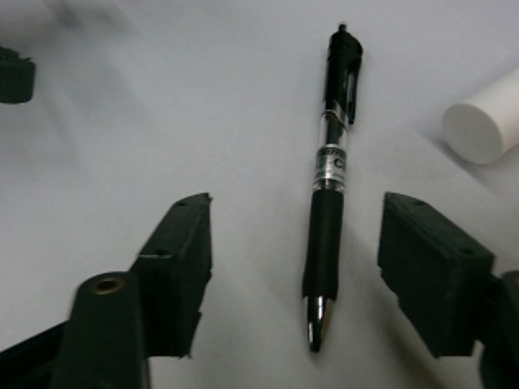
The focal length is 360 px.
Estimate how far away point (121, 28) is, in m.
0.213
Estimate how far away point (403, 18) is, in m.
0.181
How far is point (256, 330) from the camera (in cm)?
11.8
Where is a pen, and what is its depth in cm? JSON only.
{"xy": [320, 288], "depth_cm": 11.3}
